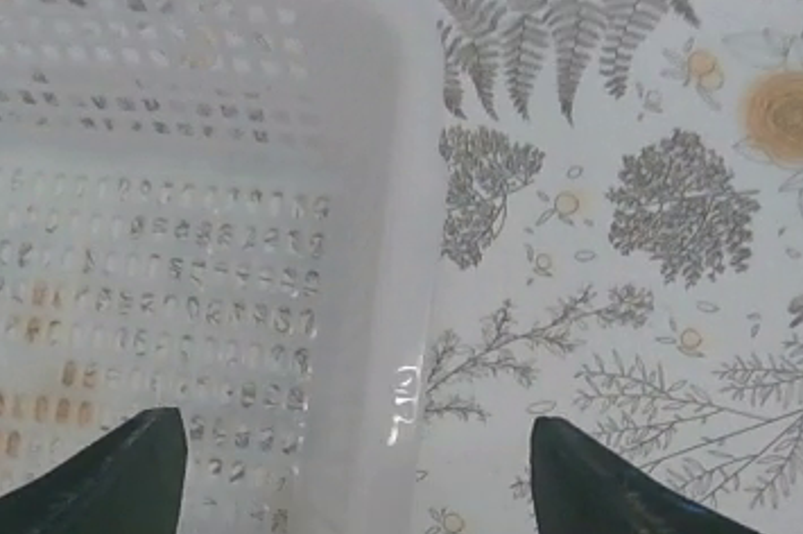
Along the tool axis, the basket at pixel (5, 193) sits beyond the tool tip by 209 mm.
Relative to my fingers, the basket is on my left.
